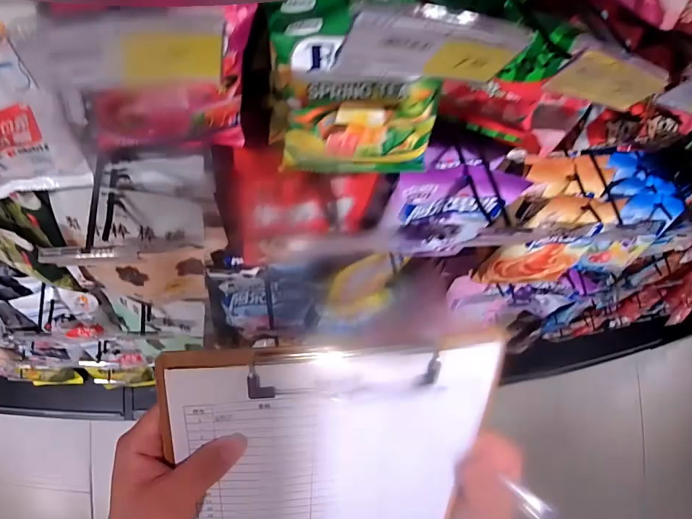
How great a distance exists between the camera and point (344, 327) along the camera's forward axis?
3.174 ft

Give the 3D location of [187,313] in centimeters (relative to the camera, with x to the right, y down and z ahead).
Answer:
(-22.7, 7.9, 61.9)

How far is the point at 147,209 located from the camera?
0.38m

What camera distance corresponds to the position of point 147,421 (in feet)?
0.81

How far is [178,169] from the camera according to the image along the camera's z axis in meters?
0.42

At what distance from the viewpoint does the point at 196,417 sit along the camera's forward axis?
24.9 centimetres

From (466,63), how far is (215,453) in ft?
0.82

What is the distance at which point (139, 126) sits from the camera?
268 mm

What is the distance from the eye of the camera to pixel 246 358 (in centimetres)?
24.8

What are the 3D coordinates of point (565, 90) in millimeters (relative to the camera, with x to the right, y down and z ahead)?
(127, -88, 215)

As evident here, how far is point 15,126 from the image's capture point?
24.4cm

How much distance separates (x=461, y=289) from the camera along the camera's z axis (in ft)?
2.41

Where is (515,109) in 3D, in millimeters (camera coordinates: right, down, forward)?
(143, -116, 332)
